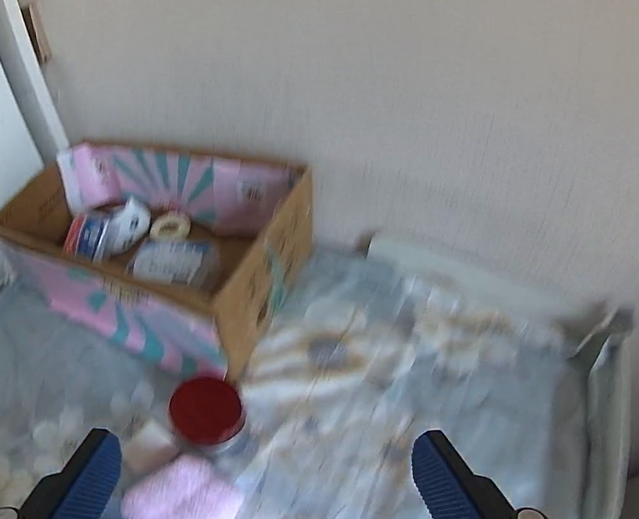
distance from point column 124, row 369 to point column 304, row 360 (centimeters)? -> 15.9 cm
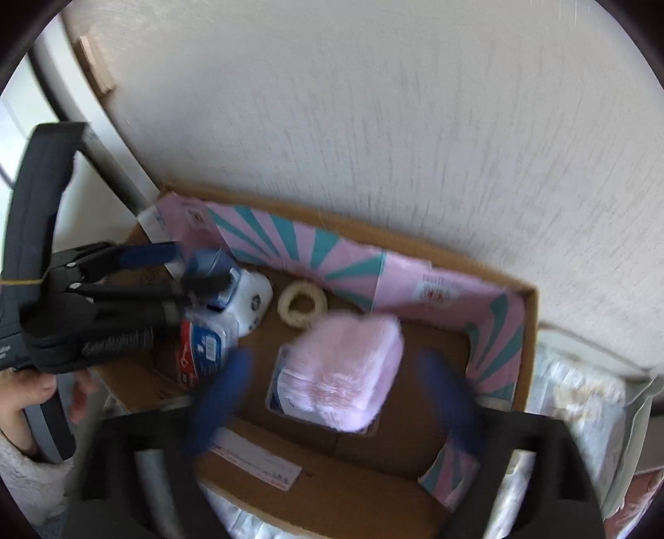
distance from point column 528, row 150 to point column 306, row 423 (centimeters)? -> 23.9 cm
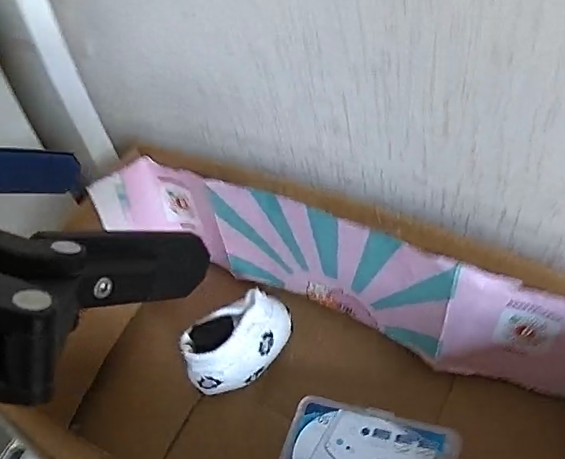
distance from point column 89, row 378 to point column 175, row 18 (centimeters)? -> 22.8 cm
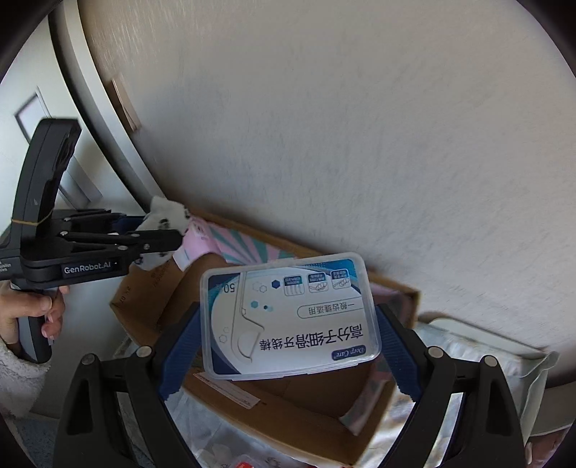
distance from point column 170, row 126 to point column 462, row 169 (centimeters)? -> 26.6 cm
